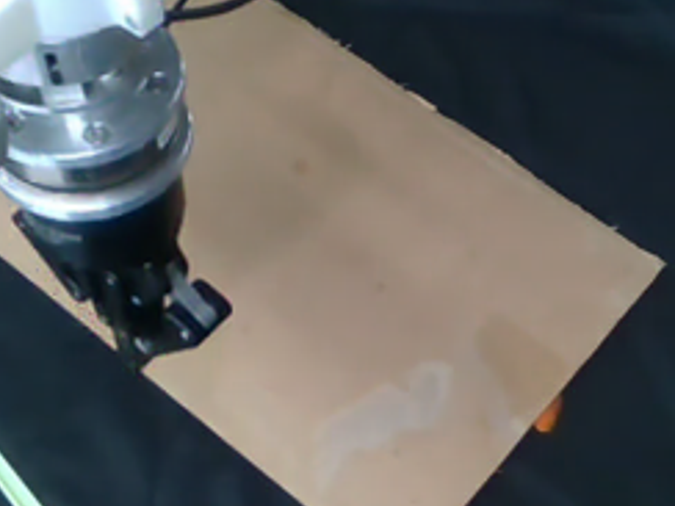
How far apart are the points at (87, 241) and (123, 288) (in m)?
0.06
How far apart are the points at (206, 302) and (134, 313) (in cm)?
4.8
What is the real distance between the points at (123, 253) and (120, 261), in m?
0.006
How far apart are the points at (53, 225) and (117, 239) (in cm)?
2.7
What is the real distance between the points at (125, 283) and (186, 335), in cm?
3.9
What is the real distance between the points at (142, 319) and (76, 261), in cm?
8.9
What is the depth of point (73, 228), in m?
0.54
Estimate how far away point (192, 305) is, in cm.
58.9
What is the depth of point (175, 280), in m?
0.59
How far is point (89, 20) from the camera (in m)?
0.46
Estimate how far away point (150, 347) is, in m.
0.63
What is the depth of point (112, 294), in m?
0.60
